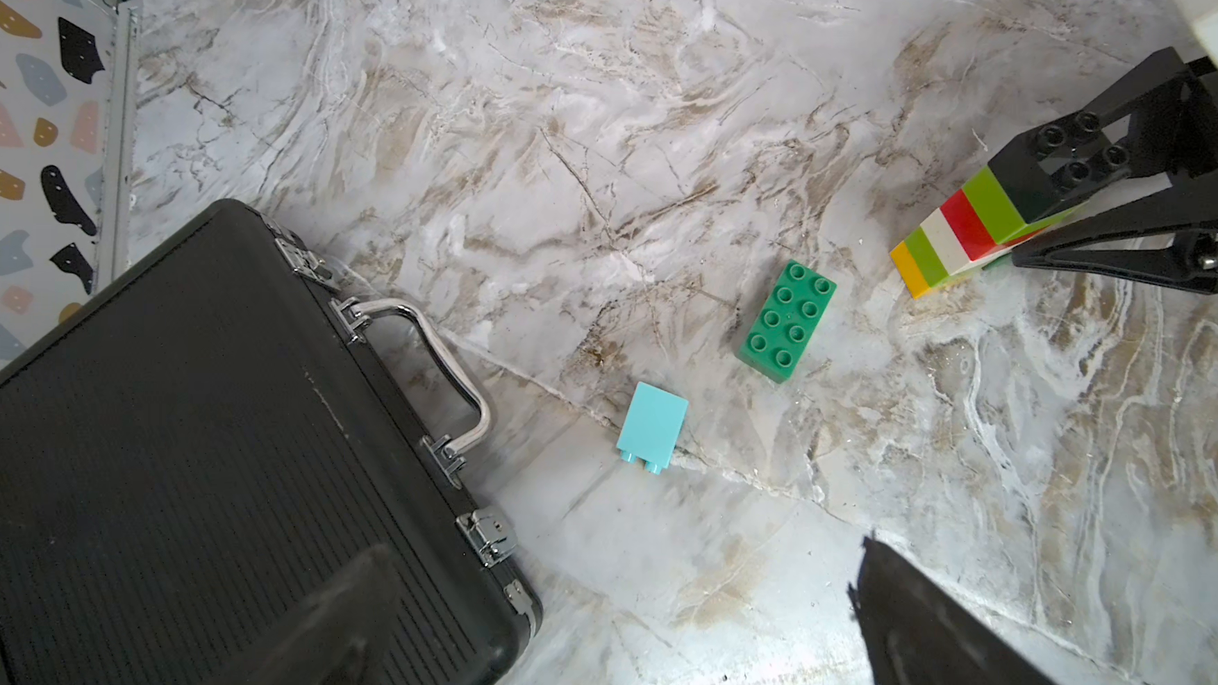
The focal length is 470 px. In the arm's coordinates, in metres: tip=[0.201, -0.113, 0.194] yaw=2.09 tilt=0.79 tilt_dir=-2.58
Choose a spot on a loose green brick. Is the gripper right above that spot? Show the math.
Loose green brick: pixel (787, 320)
Where the gripper would land: (638, 505)
Gap right in the image ≈ 0.090 m
Gap up in the image ≈ 0.097 m
Image right, in the arm's axes = (cos(yaw), sin(yaw)) = (cos(2.09), sin(2.09)) = (-0.496, 0.868)
Image up, in the arm's axes = (-sin(yaw), cos(yaw)) = (-0.868, -0.496)
Move = gap right * image right + gap up * image up = 0.090 * (-0.496, 0.868) + 0.097 * (-0.868, -0.496) = (-0.129, 0.030) m
New position = tip + move = (0.201, -0.113) + (-0.129, 0.030) = (0.072, -0.083) m
Distance to move = sqrt((-0.129)^2 + 0.030^2) = 0.132 m
Lined up (within 0.02 m)? 0.132 >= 0.02, so no
